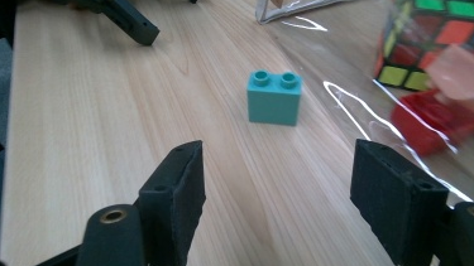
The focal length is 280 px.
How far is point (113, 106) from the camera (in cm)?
19.4
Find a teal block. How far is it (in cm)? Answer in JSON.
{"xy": [274, 90], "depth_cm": 15.9}
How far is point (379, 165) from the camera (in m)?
0.08
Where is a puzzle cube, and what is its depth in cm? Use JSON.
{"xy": [441, 17], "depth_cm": 15.0}
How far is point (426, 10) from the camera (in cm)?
15.1
